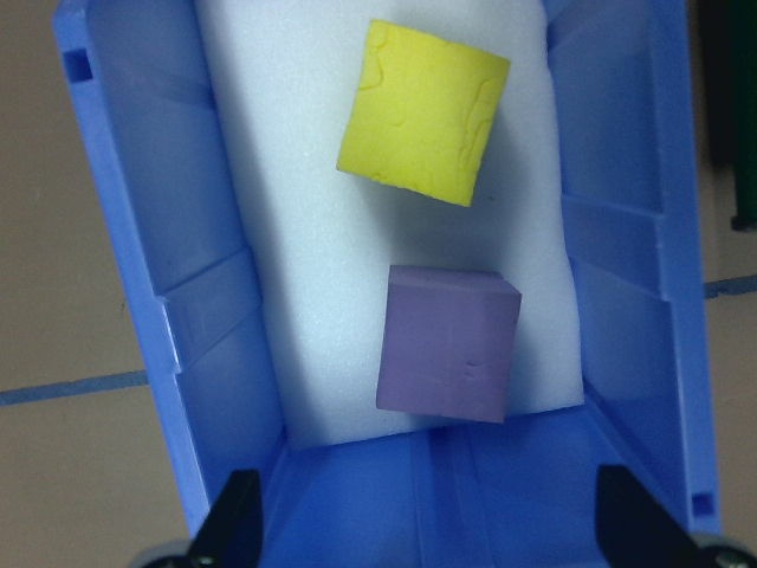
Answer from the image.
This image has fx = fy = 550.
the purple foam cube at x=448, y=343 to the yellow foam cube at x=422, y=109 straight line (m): 0.100
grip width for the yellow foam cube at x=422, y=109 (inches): 2.2
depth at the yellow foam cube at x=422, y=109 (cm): 22.3
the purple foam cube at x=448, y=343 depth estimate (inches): 9.5
